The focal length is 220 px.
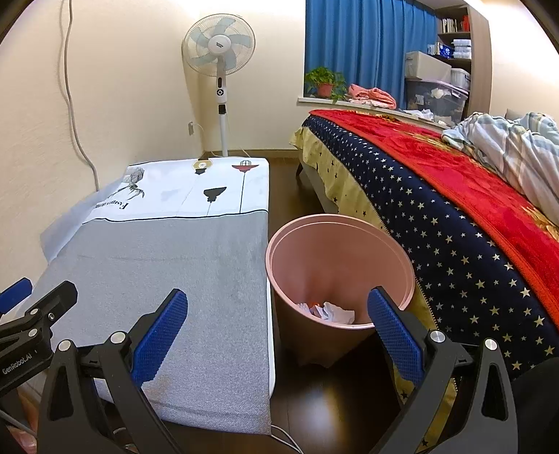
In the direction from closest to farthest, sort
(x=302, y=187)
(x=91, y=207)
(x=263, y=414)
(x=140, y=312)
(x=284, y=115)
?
(x=263, y=414)
(x=140, y=312)
(x=91, y=207)
(x=302, y=187)
(x=284, y=115)

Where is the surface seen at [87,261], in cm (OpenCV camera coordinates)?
(-35.6, 6.2, 29.5)

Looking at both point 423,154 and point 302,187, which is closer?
point 423,154

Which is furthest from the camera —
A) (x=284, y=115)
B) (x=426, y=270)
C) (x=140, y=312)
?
(x=284, y=115)

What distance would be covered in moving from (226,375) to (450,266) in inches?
12.01

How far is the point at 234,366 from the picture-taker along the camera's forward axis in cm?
18.7

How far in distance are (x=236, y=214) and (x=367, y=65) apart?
7.834ft

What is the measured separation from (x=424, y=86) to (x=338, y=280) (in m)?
2.37

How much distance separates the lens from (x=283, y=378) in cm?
44.3

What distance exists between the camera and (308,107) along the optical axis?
153.1 centimetres

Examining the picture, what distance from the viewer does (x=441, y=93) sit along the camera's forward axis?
1.44 meters

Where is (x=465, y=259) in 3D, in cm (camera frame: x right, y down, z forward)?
(23.6, 4.0, 20.8)

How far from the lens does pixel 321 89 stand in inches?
64.19

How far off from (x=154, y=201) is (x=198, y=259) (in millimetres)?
257

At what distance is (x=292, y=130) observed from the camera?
1.63 m

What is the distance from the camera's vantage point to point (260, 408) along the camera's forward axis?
0.15m

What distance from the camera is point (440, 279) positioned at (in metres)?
0.25

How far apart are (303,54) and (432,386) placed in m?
1.81

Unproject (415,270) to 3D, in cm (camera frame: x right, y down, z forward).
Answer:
(22.4, 7.1, 31.4)

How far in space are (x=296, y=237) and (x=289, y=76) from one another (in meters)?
1.47

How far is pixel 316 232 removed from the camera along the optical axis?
44.1 cm

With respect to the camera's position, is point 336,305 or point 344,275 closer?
point 344,275
